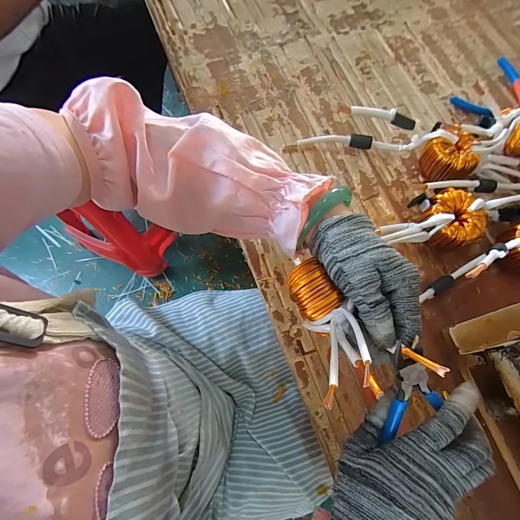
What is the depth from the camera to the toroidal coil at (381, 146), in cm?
39.0
